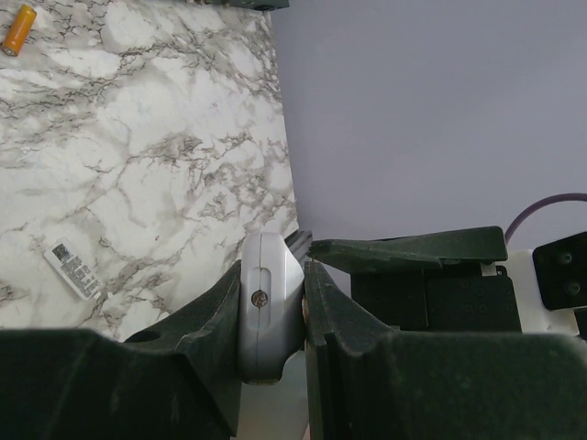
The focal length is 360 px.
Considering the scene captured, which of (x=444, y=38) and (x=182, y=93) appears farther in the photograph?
(x=444, y=38)

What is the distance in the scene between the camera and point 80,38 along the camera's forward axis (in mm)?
324

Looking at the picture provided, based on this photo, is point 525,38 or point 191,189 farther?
point 525,38

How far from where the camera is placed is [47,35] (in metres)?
0.297

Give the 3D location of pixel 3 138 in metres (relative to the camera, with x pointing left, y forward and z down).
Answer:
(0.218, 0.264, -0.064)

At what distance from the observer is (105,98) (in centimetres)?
34.8

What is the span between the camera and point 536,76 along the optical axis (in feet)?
1.965

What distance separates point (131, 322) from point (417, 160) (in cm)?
57.5

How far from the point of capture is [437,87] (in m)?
0.655

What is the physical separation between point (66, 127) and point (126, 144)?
6.4 centimetres

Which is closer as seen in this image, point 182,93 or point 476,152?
point 182,93

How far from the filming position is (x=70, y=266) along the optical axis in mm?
308

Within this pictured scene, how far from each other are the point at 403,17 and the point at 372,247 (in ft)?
1.998

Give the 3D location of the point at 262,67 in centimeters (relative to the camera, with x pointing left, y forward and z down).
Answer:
(6.1, 65.9, -29.0)

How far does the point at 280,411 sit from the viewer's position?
26.23 inches

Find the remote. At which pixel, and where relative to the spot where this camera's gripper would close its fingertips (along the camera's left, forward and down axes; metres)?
[267,307], offset (0.002, -0.039, 0.007)

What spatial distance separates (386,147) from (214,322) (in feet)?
2.253

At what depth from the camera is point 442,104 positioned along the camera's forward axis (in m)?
0.660
